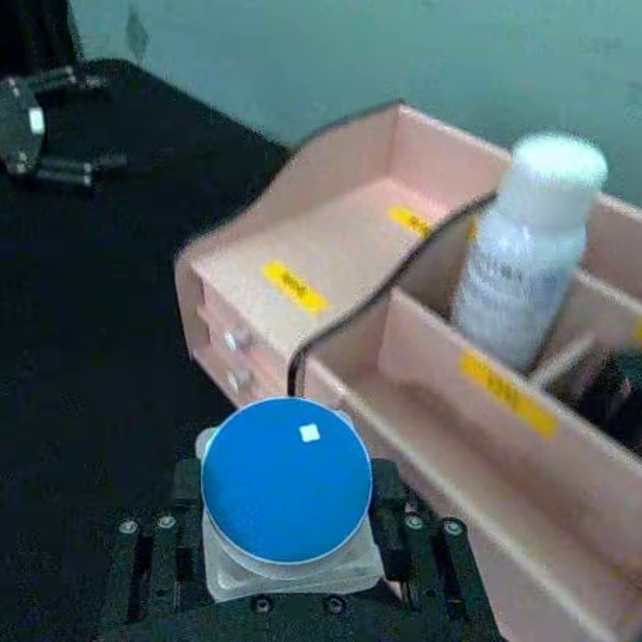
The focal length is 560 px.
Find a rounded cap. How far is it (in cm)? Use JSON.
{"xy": [555, 177], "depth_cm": 20.6}
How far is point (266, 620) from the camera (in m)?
0.100
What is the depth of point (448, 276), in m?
0.318
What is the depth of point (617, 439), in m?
0.237
